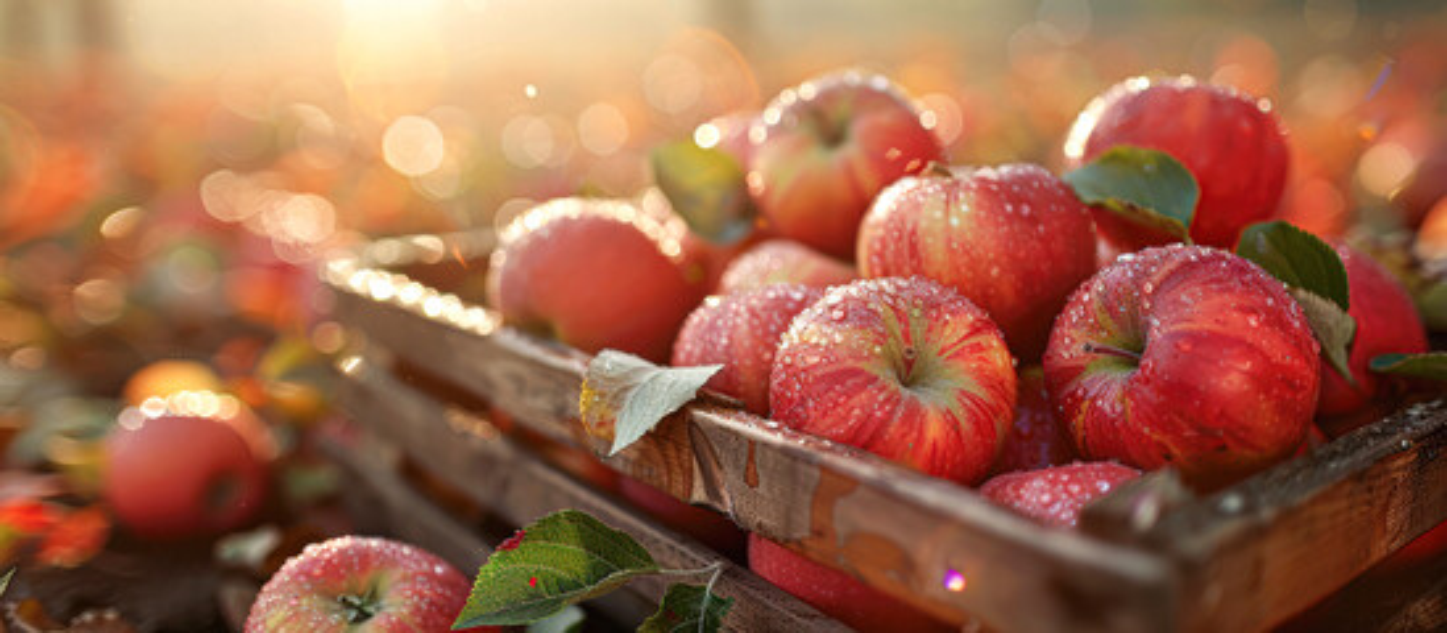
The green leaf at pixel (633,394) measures 26 mm across.
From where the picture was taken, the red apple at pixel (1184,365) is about 394 mm away.
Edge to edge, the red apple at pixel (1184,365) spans 75 mm.
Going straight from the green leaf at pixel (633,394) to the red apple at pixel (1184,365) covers 157 mm.
